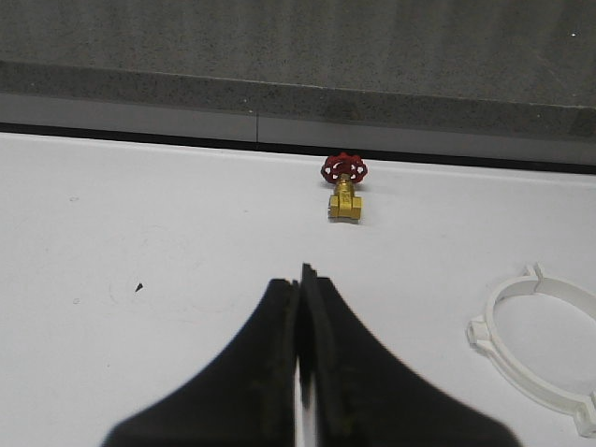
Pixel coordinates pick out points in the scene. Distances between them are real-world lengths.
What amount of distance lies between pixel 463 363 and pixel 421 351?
3.4 centimetres

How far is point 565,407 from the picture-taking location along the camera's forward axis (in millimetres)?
348

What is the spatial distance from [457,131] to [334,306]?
0.501 meters

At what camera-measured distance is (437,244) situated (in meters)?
0.478

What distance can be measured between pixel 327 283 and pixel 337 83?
444 mm

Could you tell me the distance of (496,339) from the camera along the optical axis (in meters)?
0.375

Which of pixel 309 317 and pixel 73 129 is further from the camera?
pixel 73 129

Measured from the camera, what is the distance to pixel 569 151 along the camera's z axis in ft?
1.865

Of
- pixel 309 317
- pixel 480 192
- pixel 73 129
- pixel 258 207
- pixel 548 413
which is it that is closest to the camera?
pixel 309 317

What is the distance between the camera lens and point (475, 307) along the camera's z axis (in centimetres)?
42.3

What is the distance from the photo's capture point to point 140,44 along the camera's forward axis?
1.869 ft

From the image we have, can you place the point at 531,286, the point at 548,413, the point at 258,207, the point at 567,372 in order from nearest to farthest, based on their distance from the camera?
the point at 548,413
the point at 567,372
the point at 531,286
the point at 258,207

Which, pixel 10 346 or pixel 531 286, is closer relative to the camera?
pixel 10 346

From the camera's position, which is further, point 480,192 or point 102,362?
point 480,192

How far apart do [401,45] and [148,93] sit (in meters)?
0.336

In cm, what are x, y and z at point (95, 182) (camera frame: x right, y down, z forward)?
(-22.7, -4.6, 51.7)

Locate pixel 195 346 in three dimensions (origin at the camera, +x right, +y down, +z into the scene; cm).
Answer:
(-8.3, 9.9, 37.5)

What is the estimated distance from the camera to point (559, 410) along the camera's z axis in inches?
13.81

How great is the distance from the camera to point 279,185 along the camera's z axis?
1.755 ft

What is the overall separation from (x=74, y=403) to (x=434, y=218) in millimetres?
379

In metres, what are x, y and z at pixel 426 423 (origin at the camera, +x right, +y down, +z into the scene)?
(0.017, 0.026, 0.062)

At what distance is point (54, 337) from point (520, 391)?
36.7 cm

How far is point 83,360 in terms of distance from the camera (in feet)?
1.182
